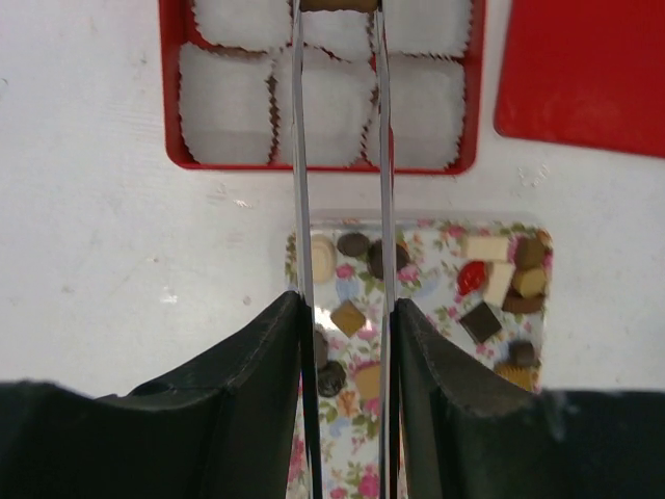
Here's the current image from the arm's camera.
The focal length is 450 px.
What depth would a depth sensor at the camera report for the point at <416, 147>, in cm? Roughly is fine. Say it as you would aloud. Answer: Thirty-four centimetres.
What is the distance between the camera and the point at <348, 278>, in cm? Roughly is fine. Say it as you would aloud. Answer: Thirty-six centimetres.
Does the point at <442, 53> appear deeper in the image than the point at <445, 381>? (Y/N) Answer: Y.
